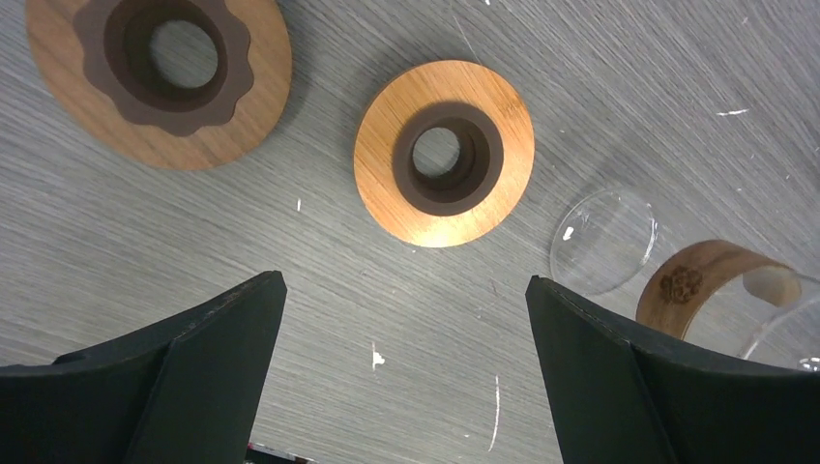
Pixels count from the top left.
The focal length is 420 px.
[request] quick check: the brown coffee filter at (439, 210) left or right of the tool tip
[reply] Right
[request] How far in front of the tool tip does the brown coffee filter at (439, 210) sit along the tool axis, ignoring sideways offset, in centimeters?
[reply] About 8 centimeters
